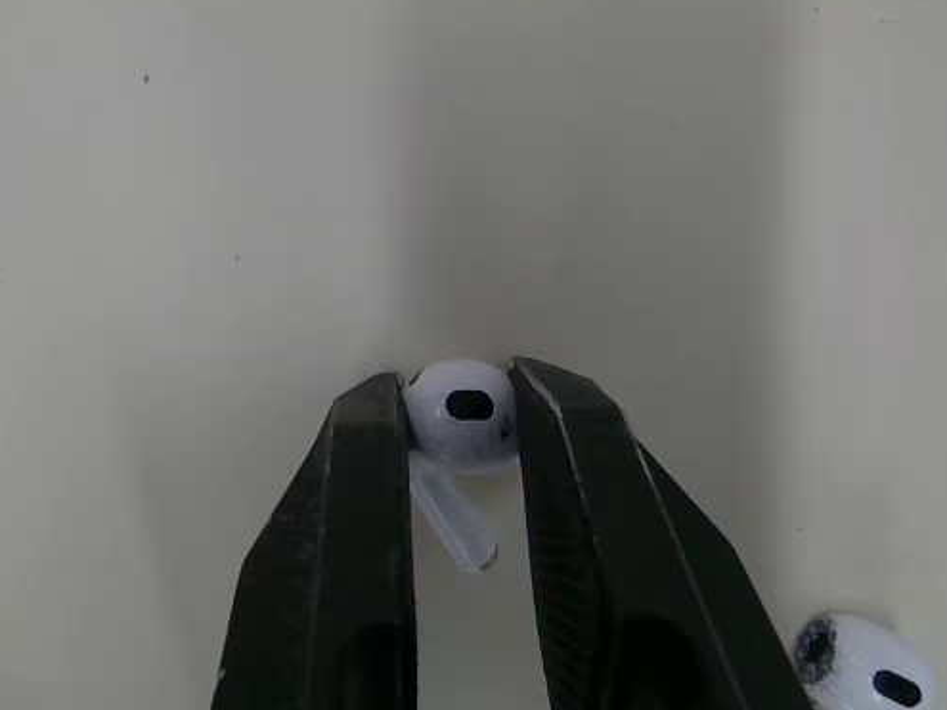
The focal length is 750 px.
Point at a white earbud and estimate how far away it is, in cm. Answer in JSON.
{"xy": [460, 400], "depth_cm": 9.3}
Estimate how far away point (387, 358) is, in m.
0.100
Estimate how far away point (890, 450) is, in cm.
10.8
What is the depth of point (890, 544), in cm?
11.1
